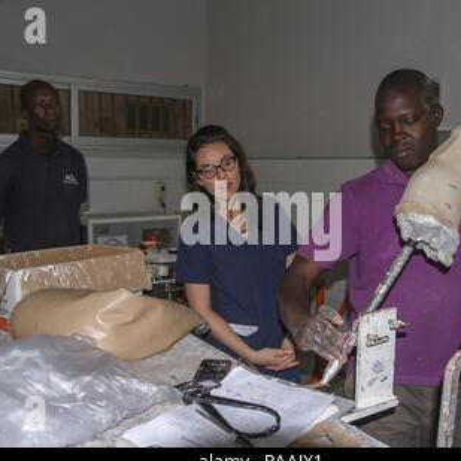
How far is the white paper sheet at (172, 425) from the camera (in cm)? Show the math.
Edge pixels: (121, 437), (234, 437)
Actual size parallel to the image plane ≈ 17.4 cm
Size in pixels = 234 - 121 = 113 px
Focal length ≈ 560 px
Depth = focal length · actual size / size in pixels = 560 · 17.4 / 113 = 86.2 cm
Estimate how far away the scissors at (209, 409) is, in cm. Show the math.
Edge pixels: (175, 387), (279, 429)
Actual size parallel to the image plane ≈ 18.8 cm
Size in pixels = √((279 - 175)² + (429 - 387)²) = 112 px
Depth = focal length · actual size / size in pixels = 560 · 18.8 / 112 = 94.0 cm
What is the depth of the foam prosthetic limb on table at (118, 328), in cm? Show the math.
Edge pixels: (18, 302), (188, 334)
Actual size parallel to the image plane ≈ 35.1 cm
Size in pixels = √((188 - 18)² + (334 - 302)²) = 173 px
Depth = focal length · actual size / size in pixels = 560 · 35.1 / 173 = 113.6 cm
